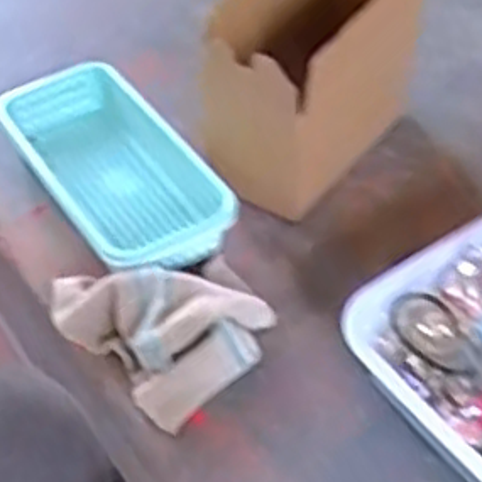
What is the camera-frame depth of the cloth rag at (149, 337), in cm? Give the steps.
Opposite edges: (53, 280), (194, 418)
Actual size parallel to the image plane ≈ 16.4 cm
Apparent size = sqrt((194 - 53)^2 + (418 - 280)^2) = 197 px
Focal length ≈ 980 px
Depth = focal length * actual size / apparent size = 980 * 16.4 / 197 = 81.6 cm
